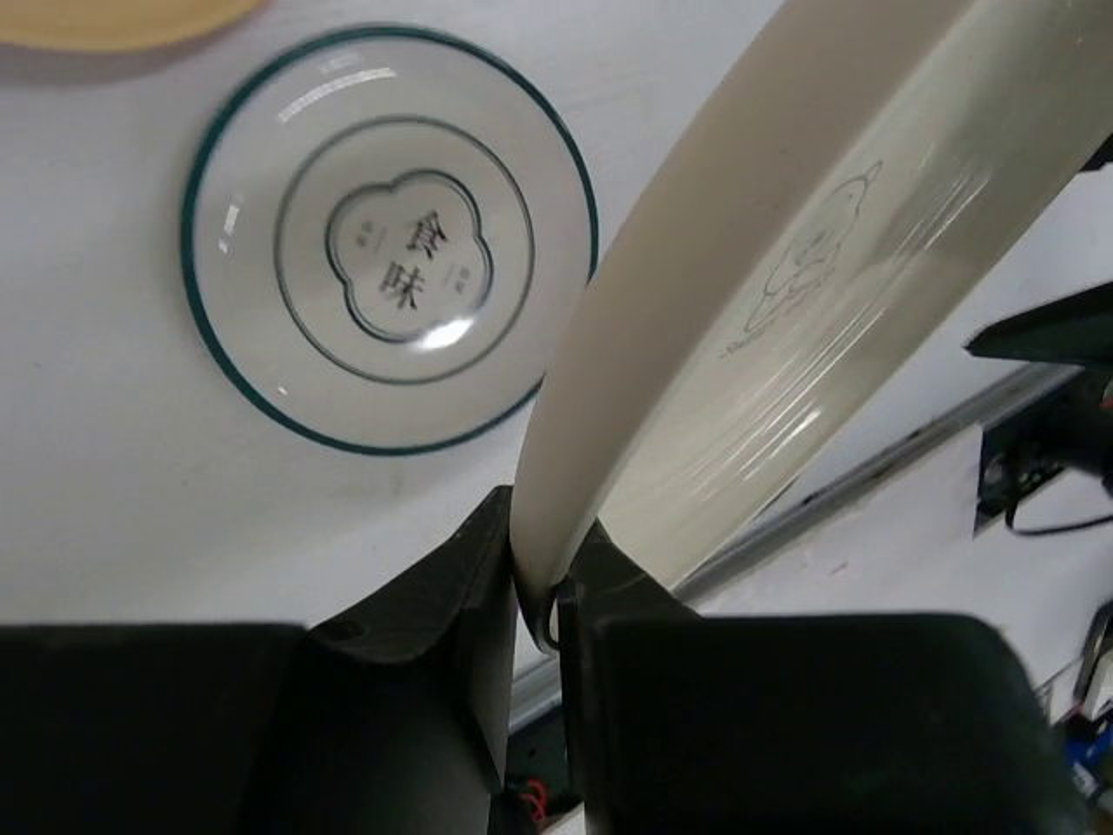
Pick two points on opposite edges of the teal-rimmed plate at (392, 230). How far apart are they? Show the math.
Real size ≈ 17.9 cm
Opposite edges: (293, 430), (471, 45)
Size in the image = sqrt((471 - 293)^2 + (430 - 45)^2) = 424 px
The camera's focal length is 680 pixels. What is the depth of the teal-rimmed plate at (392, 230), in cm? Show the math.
Distance = focal length * real size / size in the image = 680 * 17.9 / 424 = 28.7 cm
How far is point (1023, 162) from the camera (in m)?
0.185
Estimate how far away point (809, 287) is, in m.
0.191
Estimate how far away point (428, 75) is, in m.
0.277
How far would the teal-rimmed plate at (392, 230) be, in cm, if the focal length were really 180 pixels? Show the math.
Distance = focal length * real size / size in the image = 180 * 17.9 / 424 = 7.6 cm
